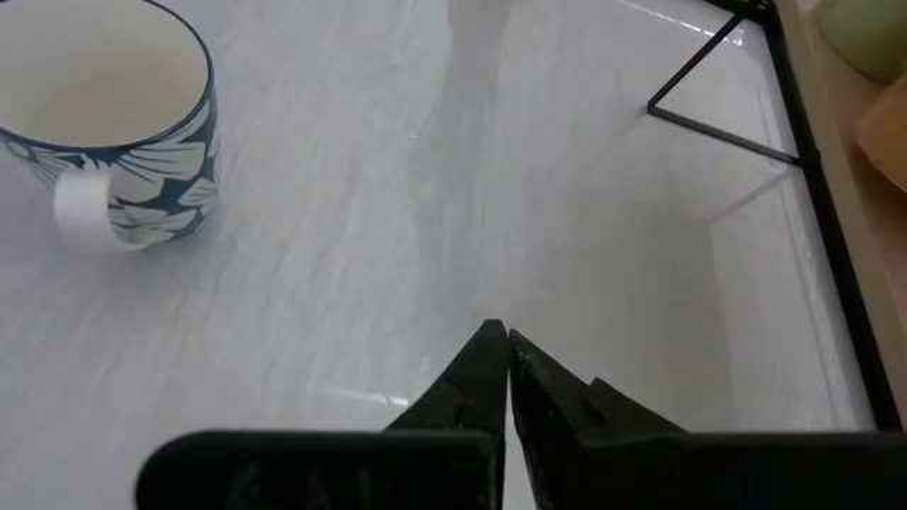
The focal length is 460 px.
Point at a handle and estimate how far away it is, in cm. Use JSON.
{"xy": [82, 186], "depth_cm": 17.0}
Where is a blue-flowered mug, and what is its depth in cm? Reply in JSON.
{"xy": [108, 104], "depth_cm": 23.0}
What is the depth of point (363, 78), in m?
0.361
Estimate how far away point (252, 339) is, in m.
0.262
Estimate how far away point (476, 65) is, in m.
0.404
